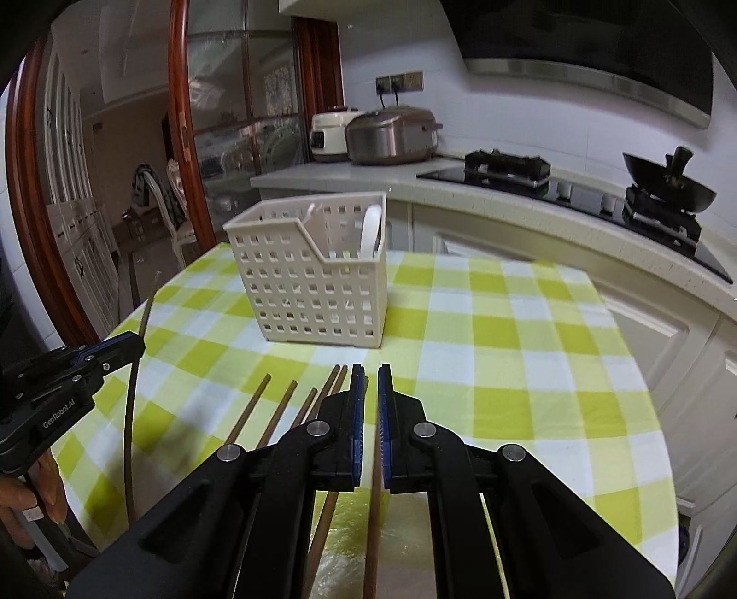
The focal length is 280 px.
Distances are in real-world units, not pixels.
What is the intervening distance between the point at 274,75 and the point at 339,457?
1595 millimetres

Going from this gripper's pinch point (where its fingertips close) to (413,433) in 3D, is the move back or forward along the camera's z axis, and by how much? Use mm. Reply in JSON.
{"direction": "back", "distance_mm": 50}

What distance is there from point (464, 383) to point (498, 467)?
0.662 feet

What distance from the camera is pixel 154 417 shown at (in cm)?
22.6

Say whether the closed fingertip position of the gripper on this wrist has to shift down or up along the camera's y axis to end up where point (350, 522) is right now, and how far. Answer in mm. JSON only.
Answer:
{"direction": "down", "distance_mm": 117}

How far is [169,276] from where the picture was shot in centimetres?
231.4

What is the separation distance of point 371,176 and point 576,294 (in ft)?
1.864

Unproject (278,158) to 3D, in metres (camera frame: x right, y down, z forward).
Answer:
(-0.474, -0.753, 1.279)

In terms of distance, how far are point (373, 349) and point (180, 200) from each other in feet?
10.466

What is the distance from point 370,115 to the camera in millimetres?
800

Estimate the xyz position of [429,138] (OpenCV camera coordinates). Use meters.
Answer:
(0.206, -0.587, 0.870)

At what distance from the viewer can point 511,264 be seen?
0.446 m

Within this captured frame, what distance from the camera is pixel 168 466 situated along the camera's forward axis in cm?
18.2

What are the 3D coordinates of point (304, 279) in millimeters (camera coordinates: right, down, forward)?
(-63, -24, 264)

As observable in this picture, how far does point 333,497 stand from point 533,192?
0.642 m

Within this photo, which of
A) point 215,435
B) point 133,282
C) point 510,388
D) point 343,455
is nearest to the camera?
point 343,455

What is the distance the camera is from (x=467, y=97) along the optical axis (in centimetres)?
84.5

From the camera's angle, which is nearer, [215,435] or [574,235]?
[215,435]

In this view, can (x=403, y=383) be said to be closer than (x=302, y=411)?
No

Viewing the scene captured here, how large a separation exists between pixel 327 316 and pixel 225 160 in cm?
119.0

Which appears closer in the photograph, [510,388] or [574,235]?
[510,388]

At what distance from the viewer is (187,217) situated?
2.025 m

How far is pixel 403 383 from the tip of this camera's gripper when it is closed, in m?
0.143

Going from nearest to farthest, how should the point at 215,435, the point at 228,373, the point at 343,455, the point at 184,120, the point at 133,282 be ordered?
the point at 343,455
the point at 215,435
the point at 228,373
the point at 184,120
the point at 133,282

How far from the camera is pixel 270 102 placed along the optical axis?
1.088 metres

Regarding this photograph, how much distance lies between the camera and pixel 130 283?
234.6 cm

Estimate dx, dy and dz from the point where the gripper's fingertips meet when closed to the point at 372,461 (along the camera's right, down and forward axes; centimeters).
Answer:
(0.0, 8.7, 7.0)
